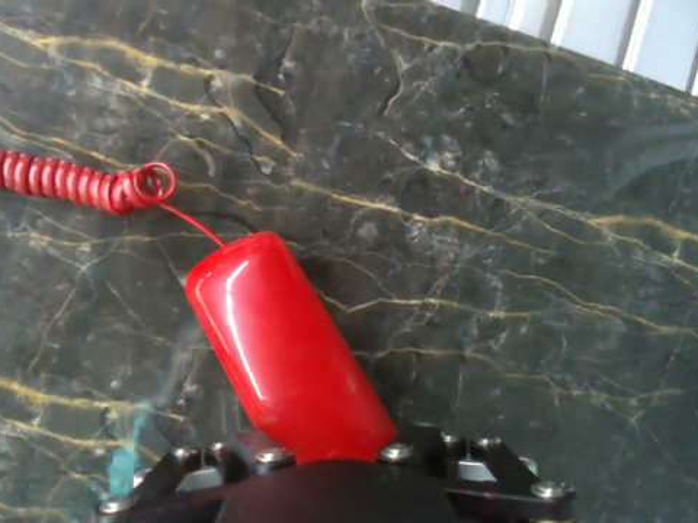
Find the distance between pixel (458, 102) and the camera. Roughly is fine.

Somewhere near 12 in.

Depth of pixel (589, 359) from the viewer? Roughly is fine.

That's 12 in.

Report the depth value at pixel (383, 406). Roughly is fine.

About 10 in.

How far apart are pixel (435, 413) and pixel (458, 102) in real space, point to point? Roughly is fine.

Approximately 6 in.

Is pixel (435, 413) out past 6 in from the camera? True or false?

True

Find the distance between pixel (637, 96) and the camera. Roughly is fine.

Roughly 13 in.

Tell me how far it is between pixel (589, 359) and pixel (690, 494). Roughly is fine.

That's roughly 3 in.

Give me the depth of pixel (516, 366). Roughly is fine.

Depth: 12 in.

